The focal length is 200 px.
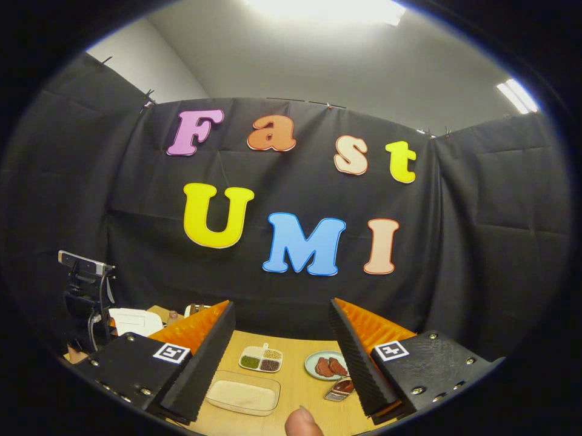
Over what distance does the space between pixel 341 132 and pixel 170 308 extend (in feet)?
4.45

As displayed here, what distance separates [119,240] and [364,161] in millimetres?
1349

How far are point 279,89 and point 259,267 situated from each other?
2.71 meters

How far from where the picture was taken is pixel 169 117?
78.4cm

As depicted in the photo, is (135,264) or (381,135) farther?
(381,135)

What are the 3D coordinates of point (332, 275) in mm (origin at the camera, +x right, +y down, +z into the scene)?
(190, 293, 833)

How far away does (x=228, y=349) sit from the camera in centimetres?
57.5

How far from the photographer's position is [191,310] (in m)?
0.56

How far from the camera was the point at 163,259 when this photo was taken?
75.3cm

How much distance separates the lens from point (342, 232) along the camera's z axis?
85.2 cm

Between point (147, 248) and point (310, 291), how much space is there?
32.20 inches

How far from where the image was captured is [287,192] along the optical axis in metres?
0.84

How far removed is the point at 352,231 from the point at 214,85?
2.99 metres

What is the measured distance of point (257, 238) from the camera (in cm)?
81.3

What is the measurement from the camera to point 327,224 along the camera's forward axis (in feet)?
2.78

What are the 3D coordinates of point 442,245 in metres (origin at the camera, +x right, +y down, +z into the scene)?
(0.759, 0.149, 0.741)

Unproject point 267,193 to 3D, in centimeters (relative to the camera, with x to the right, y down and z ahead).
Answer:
(-10.2, -12.0, 82.7)

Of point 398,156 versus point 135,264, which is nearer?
point 135,264

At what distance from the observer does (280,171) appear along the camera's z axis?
0.84 metres

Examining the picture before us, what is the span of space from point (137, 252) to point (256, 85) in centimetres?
274.7
